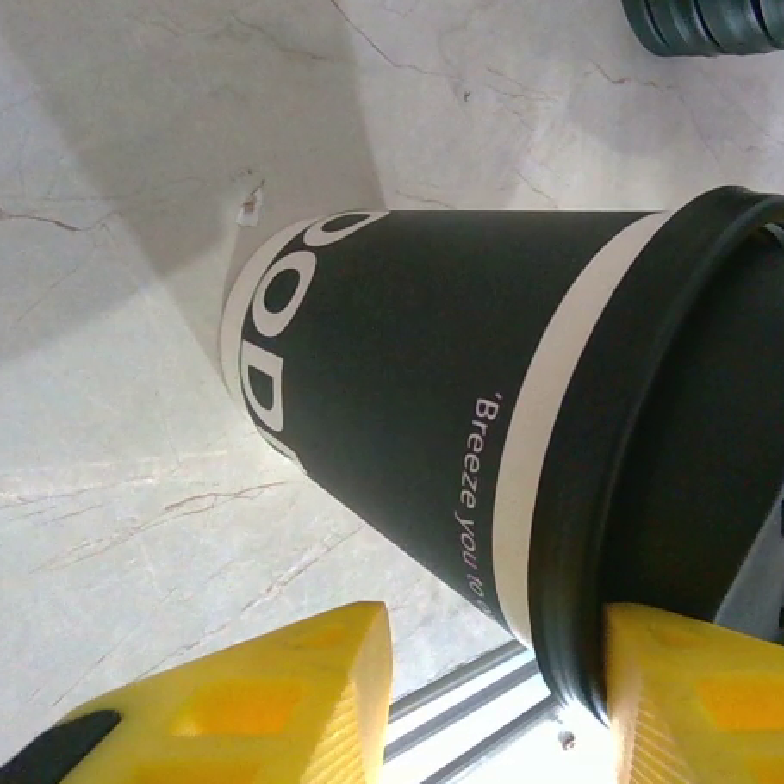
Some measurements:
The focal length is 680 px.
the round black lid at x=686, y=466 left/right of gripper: right
